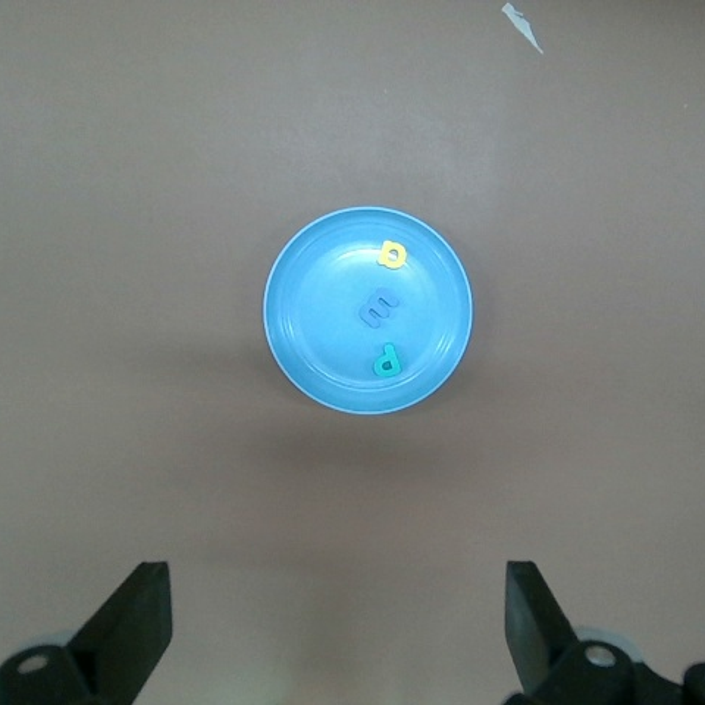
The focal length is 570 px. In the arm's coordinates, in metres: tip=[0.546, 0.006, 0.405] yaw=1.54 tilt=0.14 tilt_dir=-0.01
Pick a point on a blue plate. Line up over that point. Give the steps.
Blue plate: at (320, 316)
Spot straight below the gripper: (364, 328)
Offset right in the picture ≈ -0.042 m
Offset up in the picture ≈ 0.012 m
Picture right, in the arm's axes = (cos(yaw), sin(yaw)) = (cos(1.54), sin(1.54)) = (0.031, 1.000)
Picture up, in the arm's axes = (-sin(yaw), cos(yaw)) = (-1.000, 0.031)
Move = offset right × picture right + offset up × picture up = -0.042 × (0.031, 1.000) + 0.012 × (-1.000, 0.031) = (-0.013, -0.042) m
Goal = tip + move = (0.546, 0.006) + (-0.013, -0.042) = (0.533, -0.036) m
Length of the move = √((-0.013)² + (-0.042)²) = 0.044 m
Lined up before moving (within 0.02 m)? 0.044 ≥ 0.02, so no
